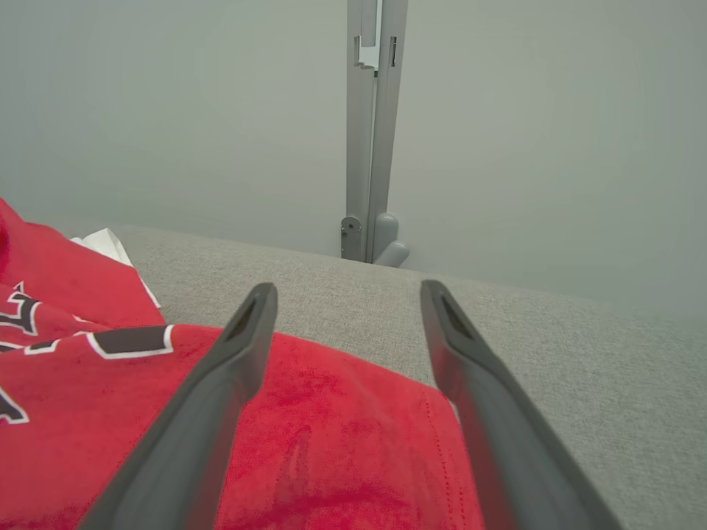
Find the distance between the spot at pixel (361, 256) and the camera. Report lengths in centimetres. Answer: About 68 centimetres
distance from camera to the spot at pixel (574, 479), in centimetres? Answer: About 6 centimetres
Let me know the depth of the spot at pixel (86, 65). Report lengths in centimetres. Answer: About 55 centimetres
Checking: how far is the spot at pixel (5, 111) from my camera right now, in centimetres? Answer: About 64 centimetres
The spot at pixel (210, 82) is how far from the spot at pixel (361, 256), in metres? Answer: About 0.38 metres
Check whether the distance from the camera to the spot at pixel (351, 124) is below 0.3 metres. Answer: No
